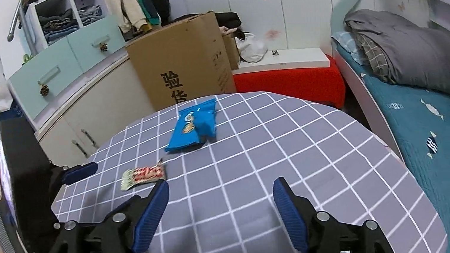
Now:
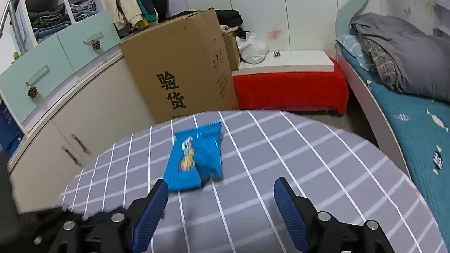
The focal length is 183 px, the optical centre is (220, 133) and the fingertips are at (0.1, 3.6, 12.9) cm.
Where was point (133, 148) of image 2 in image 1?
[143, 128]
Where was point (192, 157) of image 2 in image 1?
[192, 123]
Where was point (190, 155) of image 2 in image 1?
[191, 123]
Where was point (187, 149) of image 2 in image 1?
[188, 120]
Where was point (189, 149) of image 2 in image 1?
[190, 119]
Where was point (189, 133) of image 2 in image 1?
[190, 109]
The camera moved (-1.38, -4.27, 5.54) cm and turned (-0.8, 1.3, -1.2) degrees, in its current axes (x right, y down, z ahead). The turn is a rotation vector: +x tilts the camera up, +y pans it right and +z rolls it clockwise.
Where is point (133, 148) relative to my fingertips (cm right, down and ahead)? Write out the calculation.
Match in image 1: (143, 128)
Lens distortion: too large to triangulate
Estimated depth ≈ 26.5 cm
Right of the camera ≈ -13.8 cm
Down from the camera ≈ 2.3 cm
From the fingertips = (right, down, depth) - fingertips = (-13.8, 2.3, 26.5) - (0.1, 3.6, 12.9) = (-13.9, -1.3, 13.6) cm
Would the fingertips close on that exact spot? no
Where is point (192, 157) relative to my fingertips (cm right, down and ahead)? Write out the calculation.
Match in image 1: (192, 123)
Lens distortion: small
Corrected for the turn = (192, 123) rotated by (0.8, -1.3, 1.2) degrees = (188, 120)
Shift in y = 120 - 157 = -37 px
Pixels from centre = 120 - 133 = -13 px
Depth = (focal length * move down - pixels from centre * move ahead) / shift = (183 * (-4.27) - (-13) * 5.54) / (-37) = (-781.41 - (-72.02)) / (-37) = -709.39 / (-37) = 19.2 cm
Right of the camera = (x - centre x) * depth / focal length = (192 - 220) * 19.2 / 183 = -2.9 cm
Down from the camera = (y - centre y) * depth / focal length = (157 - 133) * 19.2 / 183 = 2.5 cm
From the fingertips = (right, down, depth) - fingertips = (-2.9, 2.5, 19.2) - (0.1, 3.6, 12.9) = (-3.0, -1.1, 6.3) cm
Would the fingertips close on that exact spot? no
